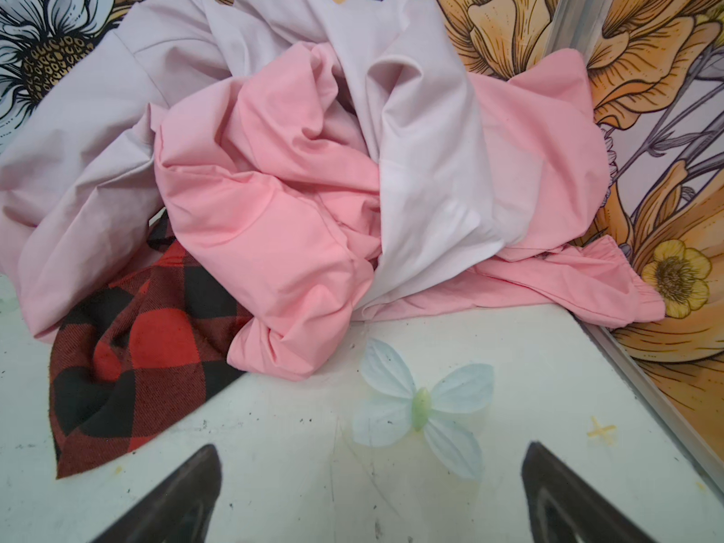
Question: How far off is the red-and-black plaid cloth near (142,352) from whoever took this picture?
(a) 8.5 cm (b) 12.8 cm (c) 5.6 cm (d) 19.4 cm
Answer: d

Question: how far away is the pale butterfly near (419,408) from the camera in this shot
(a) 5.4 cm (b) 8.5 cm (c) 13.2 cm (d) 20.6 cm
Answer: d

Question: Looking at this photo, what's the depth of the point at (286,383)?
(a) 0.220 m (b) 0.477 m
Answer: a

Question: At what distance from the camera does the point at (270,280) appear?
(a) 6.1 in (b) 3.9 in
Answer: a

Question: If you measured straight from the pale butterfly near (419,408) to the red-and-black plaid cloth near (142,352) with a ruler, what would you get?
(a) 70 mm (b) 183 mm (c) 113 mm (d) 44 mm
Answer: b

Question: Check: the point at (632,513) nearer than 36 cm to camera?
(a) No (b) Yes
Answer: b

